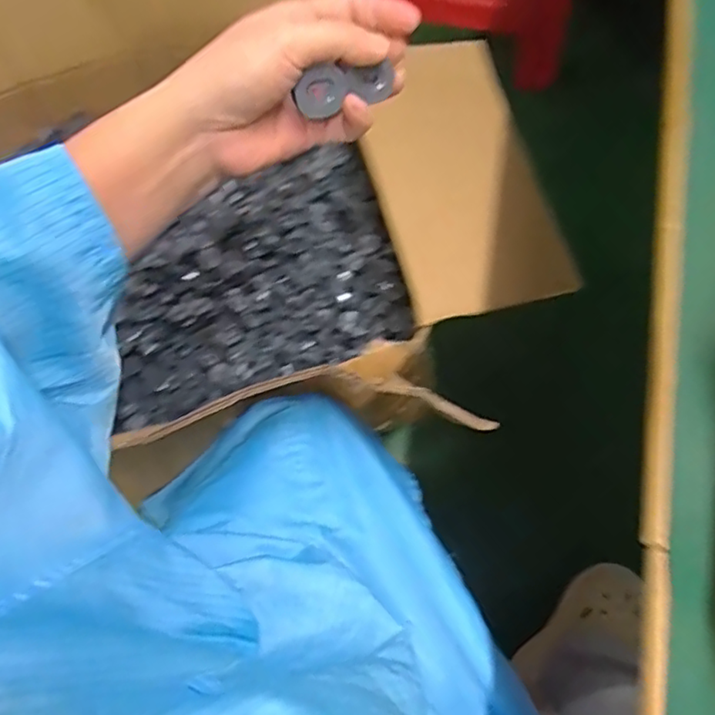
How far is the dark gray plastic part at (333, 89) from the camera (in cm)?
32.1
